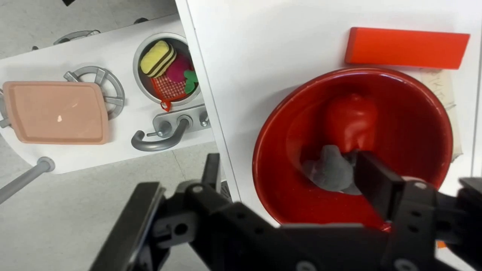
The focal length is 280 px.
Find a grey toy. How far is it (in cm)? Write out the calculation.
Pixel: (332, 171)
Endpoints: (322, 188), (349, 161)
Apparent span = √((349 − 322)² + (188 − 161)²) = 38 px
Actual span ≈ 3.4 cm
Distance from the camera = focal length × actual span ÷ apparent span = 280 × 3.4 ÷ 38 = 25.1 cm
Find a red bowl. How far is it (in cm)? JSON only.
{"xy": [410, 124], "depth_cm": 23.3}
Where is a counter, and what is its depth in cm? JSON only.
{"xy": [241, 64], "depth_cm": 24.6}
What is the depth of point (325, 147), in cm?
23.7
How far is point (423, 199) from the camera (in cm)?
10.7
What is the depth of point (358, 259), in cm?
8.2
